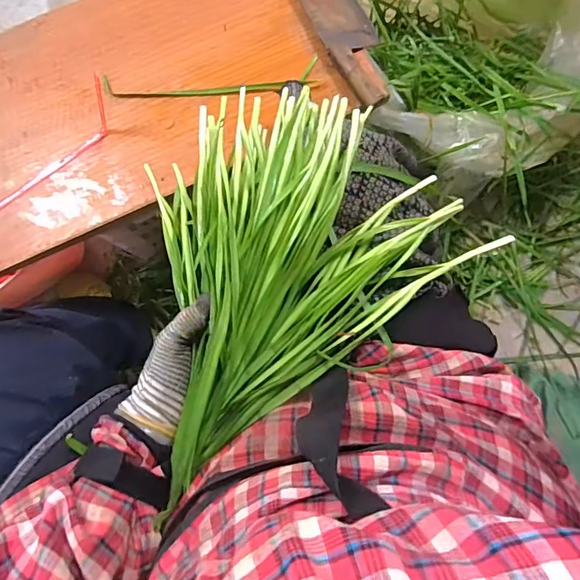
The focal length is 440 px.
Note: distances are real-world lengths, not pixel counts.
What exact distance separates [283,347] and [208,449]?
0.098 meters

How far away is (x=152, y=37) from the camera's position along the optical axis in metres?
0.623

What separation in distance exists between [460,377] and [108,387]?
1.180ft

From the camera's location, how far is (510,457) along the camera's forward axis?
0.343 meters

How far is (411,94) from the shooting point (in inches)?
25.68

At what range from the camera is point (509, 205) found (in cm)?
89.9

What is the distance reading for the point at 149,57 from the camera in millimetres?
613

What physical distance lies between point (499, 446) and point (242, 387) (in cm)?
19.9

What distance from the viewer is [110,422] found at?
0.356 metres

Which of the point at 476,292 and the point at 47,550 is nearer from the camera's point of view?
the point at 47,550

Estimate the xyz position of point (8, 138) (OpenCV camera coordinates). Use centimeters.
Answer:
(-40.1, -21.7, 60.1)

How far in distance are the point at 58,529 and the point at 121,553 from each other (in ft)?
0.150

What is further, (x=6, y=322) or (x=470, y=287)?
(x=470, y=287)

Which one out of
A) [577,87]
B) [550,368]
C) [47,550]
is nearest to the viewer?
[47,550]

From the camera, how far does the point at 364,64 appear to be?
0.598 m

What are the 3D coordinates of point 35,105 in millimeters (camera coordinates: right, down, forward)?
(-367, -268, 605)

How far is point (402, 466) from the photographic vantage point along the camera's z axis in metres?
0.296

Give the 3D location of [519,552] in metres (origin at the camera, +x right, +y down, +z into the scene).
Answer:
(0.092, 0.104, 0.193)

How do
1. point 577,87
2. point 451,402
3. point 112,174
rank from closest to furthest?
1. point 451,402
2. point 112,174
3. point 577,87

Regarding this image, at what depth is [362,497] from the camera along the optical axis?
0.898ft

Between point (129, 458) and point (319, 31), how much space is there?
1.902 feet

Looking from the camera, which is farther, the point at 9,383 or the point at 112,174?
the point at 112,174

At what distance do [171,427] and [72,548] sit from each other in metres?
0.098
